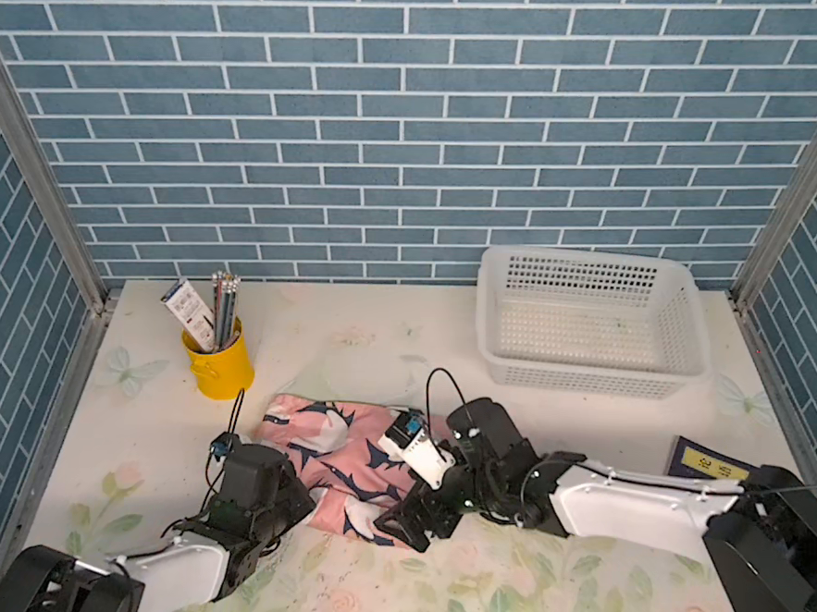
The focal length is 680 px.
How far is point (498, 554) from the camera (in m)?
0.92
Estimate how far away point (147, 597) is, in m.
0.53
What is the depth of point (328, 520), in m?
0.91
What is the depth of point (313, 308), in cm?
120.7
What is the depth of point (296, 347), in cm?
116.6
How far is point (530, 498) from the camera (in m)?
0.67
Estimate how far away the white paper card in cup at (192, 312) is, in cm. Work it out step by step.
Edge pixels: (169, 284), (214, 340)
True size ≈ 10.8 cm
Apparent size = √((214 - 169)² + (340 - 284)²) = 72 px
Distance from the camera = focal length · true size / apparent size = 680 · 10.8 / 72 = 102.0 cm
